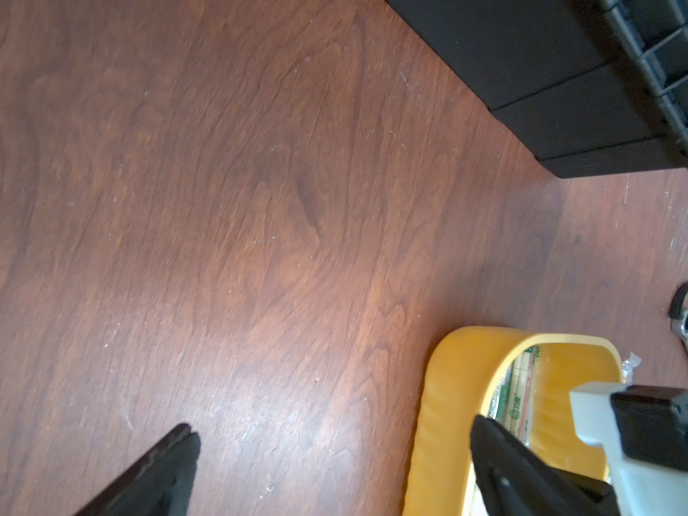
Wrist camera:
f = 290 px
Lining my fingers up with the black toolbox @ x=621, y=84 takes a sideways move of 15.9 cm right.
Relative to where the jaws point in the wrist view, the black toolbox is 9.8 cm up.
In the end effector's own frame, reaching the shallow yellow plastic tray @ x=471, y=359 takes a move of 8.9 cm right, 5.5 cm down and 8.4 cm forward.
